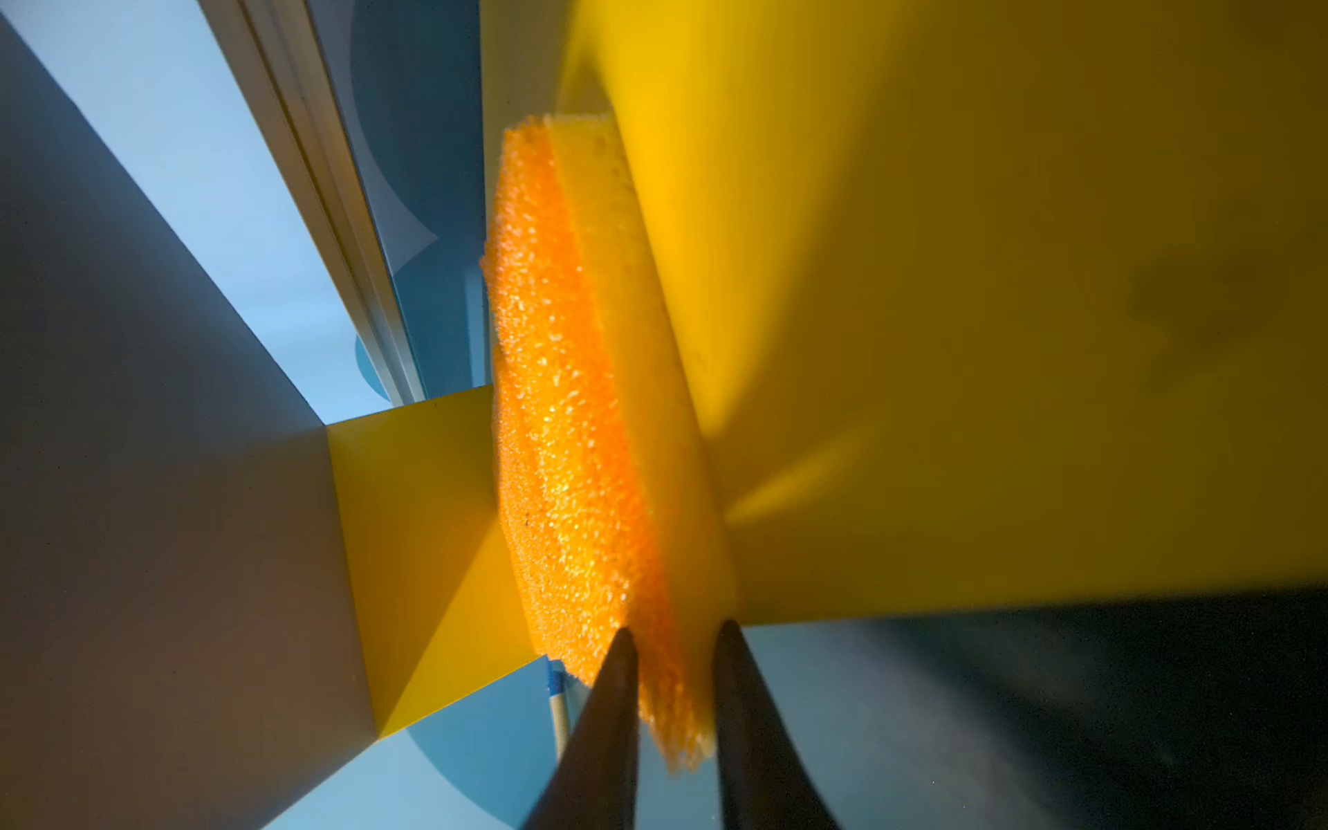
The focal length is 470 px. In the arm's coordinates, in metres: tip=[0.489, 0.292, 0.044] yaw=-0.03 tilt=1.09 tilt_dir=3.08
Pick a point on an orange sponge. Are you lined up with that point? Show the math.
Orange sponge: at (606, 494)
Going straight down, the gripper lands at: (768, 592)
Gap right in the picture ≈ -0.013 m
Gap up in the picture ≈ 0.030 m
Picture right, in the arm's axes = (cos(yaw), sin(yaw)) = (cos(-0.03), sin(-0.03)) = (1.000, -0.030)
Picture up, in the arm's axes = (-sin(yaw), cos(yaw)) = (0.030, 1.000)
Move = gap right · picture right + gap up · picture up = -0.013 · (1.000, -0.030) + 0.030 · (0.030, 1.000) = (-0.012, 0.030) m
New position = tip + move = (0.489, 0.292) + (-0.012, 0.030) = (0.477, 0.322) m
Length of the move = √((-0.012)² + 0.030²) = 0.032 m
Lined up (within 0.02 m)? 0.032 ≥ 0.02, so no
